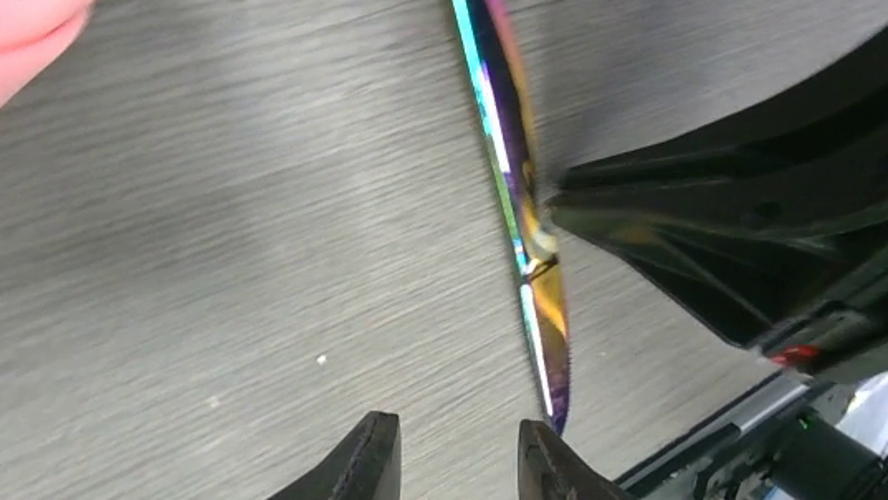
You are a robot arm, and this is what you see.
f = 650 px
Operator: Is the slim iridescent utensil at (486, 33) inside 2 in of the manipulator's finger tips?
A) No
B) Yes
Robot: A)
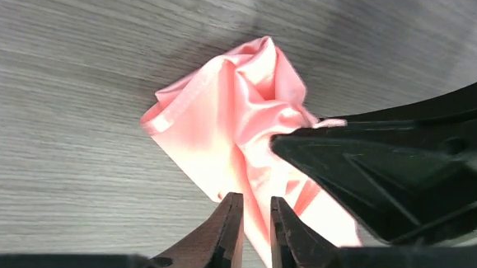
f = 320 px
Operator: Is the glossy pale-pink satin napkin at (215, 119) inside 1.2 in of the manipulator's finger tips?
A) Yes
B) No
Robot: B)
